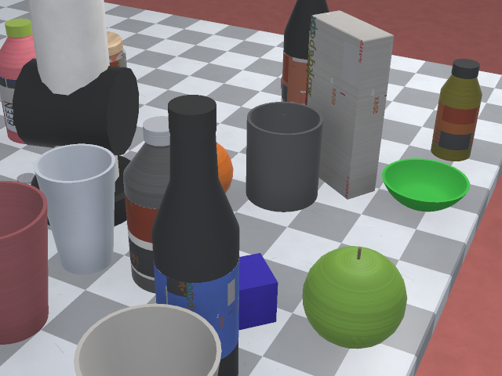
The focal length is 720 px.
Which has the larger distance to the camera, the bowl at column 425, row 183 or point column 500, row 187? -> point column 500, row 187
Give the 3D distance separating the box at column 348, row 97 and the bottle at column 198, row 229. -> around 12.8 inches
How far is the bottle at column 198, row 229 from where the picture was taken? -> around 18.2 inches
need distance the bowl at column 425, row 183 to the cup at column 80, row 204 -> around 15.4 inches
